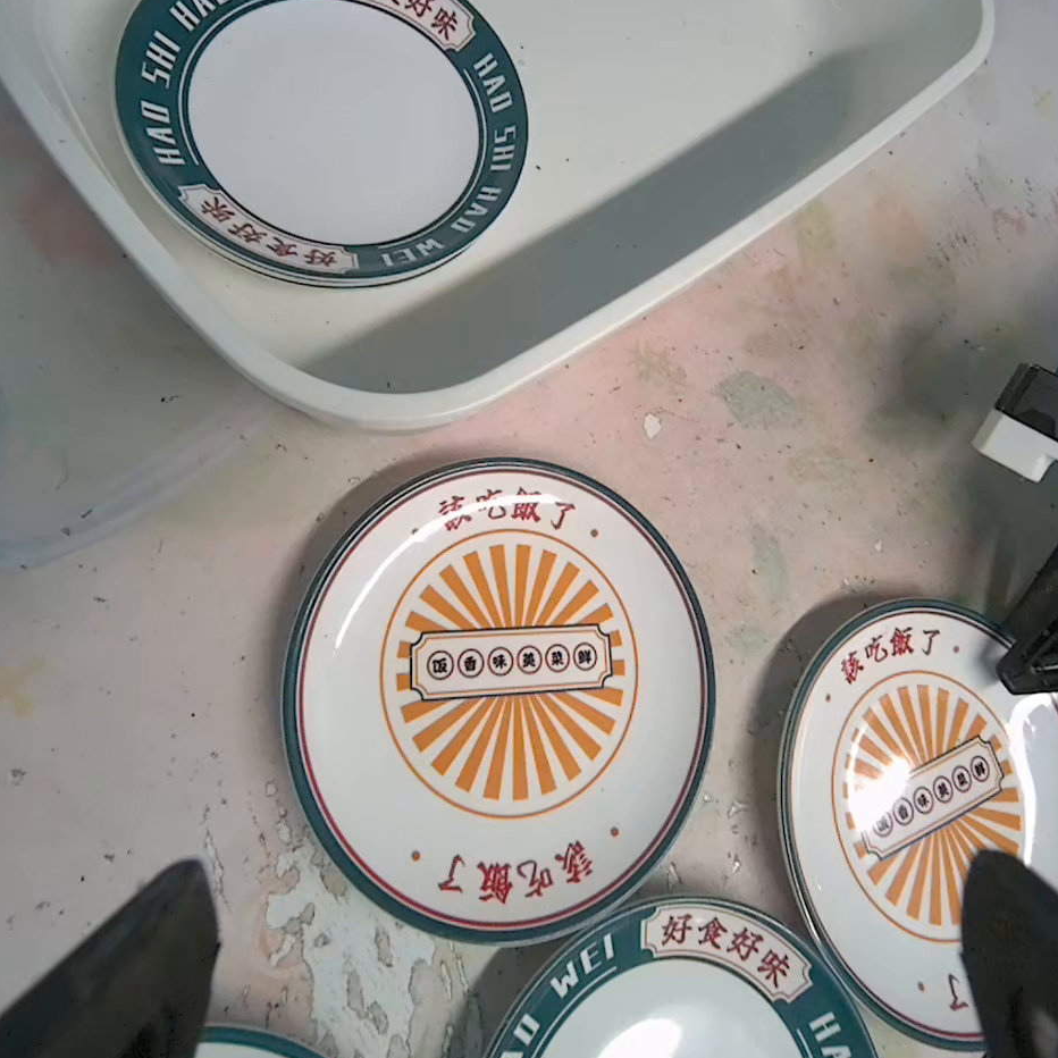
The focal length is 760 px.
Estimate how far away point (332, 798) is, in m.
0.291
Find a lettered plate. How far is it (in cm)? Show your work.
Position in the image: (496, 699)
Edges: (287, 668), (709, 731)
Size in the image = √((709 − 287)² + (731 − 668)²) = 427 px
Real size ≈ 17.8 cm
Depth = focal length × real size ÷ size in the image = 760 × 17.8 ÷ 427 = 31.7 cm
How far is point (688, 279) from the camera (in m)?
0.312
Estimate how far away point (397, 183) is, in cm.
36.1
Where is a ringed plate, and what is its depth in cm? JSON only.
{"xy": [686, 983], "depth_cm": 30.9}
